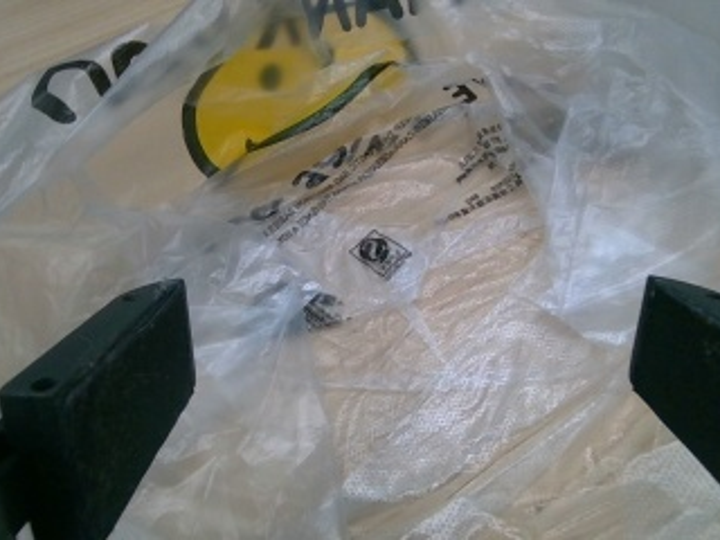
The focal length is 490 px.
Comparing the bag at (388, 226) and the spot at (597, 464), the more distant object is the bag at (388, 226).
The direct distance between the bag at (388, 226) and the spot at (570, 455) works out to 4 inches.
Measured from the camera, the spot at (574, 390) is 6 inches away.
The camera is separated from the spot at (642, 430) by 6 inches.
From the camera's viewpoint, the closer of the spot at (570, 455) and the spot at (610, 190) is the spot at (570, 455).
